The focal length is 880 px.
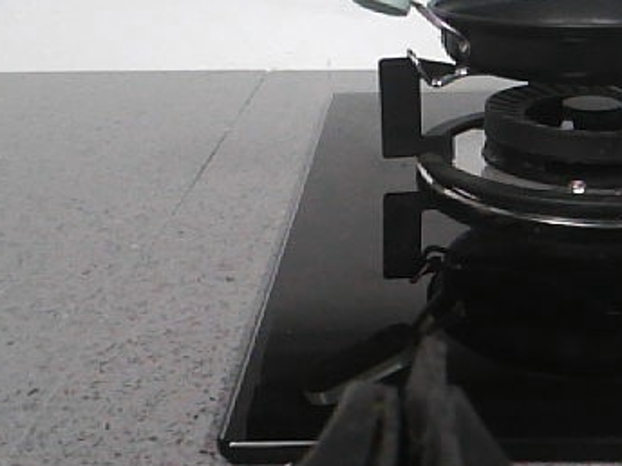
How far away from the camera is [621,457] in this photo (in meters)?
0.241

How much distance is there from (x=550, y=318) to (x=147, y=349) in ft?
0.466

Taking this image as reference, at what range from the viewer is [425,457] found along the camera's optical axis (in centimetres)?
10.1

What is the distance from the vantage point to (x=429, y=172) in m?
0.433

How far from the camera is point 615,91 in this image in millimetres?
371

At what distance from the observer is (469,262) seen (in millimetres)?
355

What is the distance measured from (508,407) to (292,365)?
0.240 feet

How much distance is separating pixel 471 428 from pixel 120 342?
0.238 m

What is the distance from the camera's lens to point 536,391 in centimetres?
26.7

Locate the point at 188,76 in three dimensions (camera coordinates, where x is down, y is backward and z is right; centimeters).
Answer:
(-12.4, -72.2, -9.5)

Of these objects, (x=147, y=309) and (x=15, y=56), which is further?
(x=15, y=56)

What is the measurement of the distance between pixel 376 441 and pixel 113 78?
661 mm

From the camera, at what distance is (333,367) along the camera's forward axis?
290mm

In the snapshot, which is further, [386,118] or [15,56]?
[15,56]

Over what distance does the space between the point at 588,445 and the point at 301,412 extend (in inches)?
3.33

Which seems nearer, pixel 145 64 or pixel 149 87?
pixel 149 87

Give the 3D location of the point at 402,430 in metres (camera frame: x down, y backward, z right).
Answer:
(0.025, -0.112, 0.012)

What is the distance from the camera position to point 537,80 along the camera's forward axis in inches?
14.78

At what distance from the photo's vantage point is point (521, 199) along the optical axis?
1.262ft

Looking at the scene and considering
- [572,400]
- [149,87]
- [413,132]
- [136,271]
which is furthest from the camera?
[149,87]

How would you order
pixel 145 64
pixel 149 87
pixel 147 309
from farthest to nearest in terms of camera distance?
1. pixel 145 64
2. pixel 149 87
3. pixel 147 309

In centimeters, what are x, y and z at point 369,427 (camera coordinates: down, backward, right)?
(2.3, -10.4, 0.7)

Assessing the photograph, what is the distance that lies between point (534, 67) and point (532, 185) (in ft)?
0.206
